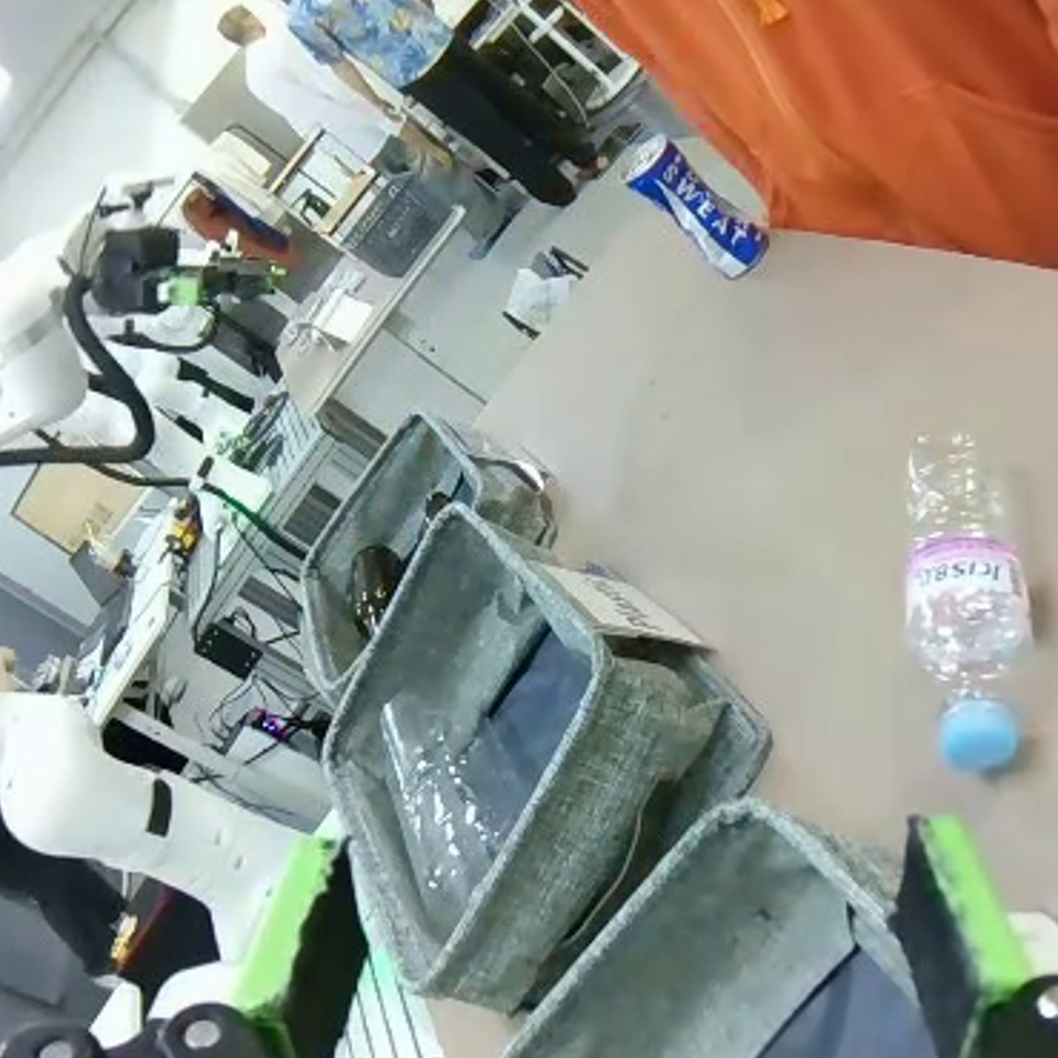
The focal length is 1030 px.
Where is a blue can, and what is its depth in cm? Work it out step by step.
Pixel: (693, 207)
Endpoints: (635, 150), (757, 267)
Size in the image = √((757 - 635)² + (267 - 150)²) = 169 px
Physical size ≈ 14.0 cm
Depth = focal length × physical size / size in the image = 1030 × 14.0 / 169 = 85.3 cm
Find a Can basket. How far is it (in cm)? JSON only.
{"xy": [639, 947], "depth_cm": 41.4}
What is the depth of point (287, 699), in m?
2.538
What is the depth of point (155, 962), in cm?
197.0
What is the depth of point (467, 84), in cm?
419.7
